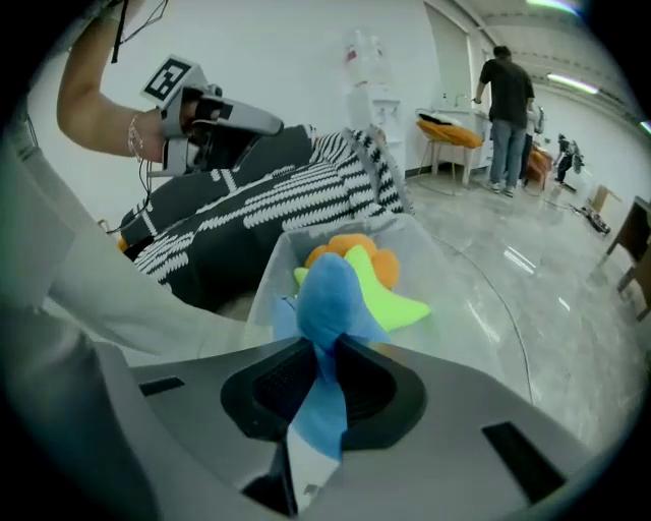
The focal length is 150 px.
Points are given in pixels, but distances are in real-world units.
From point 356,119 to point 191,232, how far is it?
1.212 m

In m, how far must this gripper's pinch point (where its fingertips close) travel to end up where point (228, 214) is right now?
0.579

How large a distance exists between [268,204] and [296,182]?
166 millimetres

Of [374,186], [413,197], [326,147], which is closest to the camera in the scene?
[374,186]

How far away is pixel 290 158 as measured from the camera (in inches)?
33.72

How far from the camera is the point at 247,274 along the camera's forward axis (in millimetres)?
543

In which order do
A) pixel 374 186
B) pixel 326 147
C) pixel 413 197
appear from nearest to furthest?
pixel 374 186 → pixel 326 147 → pixel 413 197

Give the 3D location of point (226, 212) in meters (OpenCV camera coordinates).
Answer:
(-0.383, -0.185, 0.517)

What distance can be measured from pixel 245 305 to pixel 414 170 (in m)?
1.944

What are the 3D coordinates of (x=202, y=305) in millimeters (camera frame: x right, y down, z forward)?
(-524, 193, 539)

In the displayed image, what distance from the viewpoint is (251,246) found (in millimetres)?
499

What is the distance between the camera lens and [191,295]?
1.584 ft

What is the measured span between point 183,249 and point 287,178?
20.78 inches

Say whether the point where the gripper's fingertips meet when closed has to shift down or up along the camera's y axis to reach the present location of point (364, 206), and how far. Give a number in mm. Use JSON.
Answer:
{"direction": "up", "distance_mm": 259}

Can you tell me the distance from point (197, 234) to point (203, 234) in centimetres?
2.8

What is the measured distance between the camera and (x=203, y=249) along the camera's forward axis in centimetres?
45.6

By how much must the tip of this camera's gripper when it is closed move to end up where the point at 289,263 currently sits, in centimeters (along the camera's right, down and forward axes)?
(-10.5, -4.5, 35.4)

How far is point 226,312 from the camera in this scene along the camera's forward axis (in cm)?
55.8

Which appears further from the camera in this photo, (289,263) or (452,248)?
(452,248)

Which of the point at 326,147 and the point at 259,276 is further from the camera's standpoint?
the point at 326,147

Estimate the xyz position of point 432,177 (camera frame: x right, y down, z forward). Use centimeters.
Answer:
(117.1, -91.3, 137.9)

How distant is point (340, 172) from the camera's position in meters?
0.555

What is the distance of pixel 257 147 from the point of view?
0.774m

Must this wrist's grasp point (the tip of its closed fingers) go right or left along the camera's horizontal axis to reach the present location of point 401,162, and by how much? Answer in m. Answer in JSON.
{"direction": "right", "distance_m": 0.572}

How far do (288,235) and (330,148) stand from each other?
0.577 m

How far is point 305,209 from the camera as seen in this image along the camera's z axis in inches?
20.64

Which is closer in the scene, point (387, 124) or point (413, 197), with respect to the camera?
point (387, 124)
